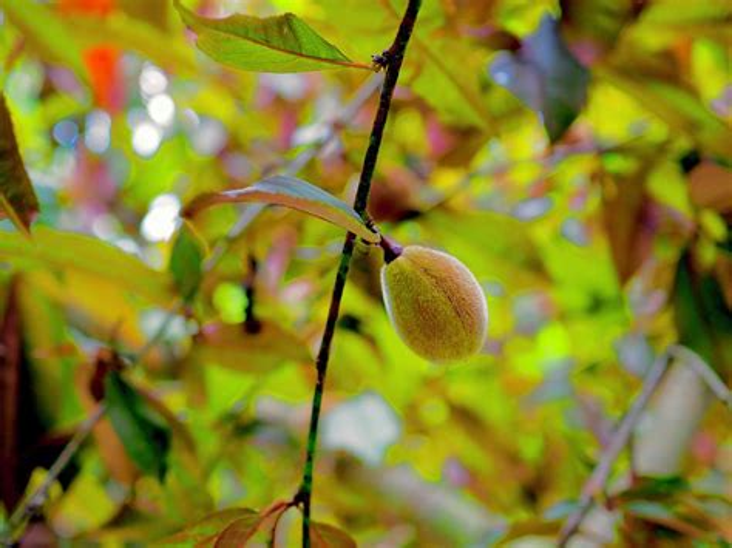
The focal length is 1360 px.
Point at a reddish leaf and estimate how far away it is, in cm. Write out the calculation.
Location: (626, 223)
Opposite edges: (623, 178), (629, 277)
Size in the image = √((629 − 623)² + (277 − 178)²) = 99 px
Physical size ≈ 5.2 cm
Depth = focal length × physical size / size in the image = 1360 × 5.2 / 99 = 71.4 cm
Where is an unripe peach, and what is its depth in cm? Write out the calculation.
Location: (434, 303)
Opposite edges: (391, 250), (471, 354)
Size in the image = √((471 − 391)² + (354 − 250)²) = 131 px
Physical size ≈ 4.7 cm
Depth = focal length × physical size / size in the image = 1360 × 4.7 / 131 = 48.8 cm
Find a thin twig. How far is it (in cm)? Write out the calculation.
Location: (53, 473)
Opposite edges: (3, 541), (102, 403)
Size in the image = √((102 − 3)² + (541 − 403)²) = 170 px
Physical size ≈ 7.4 cm
Depth = focal length × physical size / size in the image = 1360 × 7.4 / 170 = 59.2 cm
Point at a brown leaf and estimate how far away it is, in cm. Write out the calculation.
Location: (247, 346)
Opposite edges: (193, 348), (306, 348)
Size in the image = 306 − 193 = 113 px
Physical size ≈ 5.3 cm
Depth = focal length × physical size / size in the image = 1360 × 5.3 / 113 = 63.8 cm
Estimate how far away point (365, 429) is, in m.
0.928
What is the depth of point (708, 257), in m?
0.739
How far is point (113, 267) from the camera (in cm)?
62.6
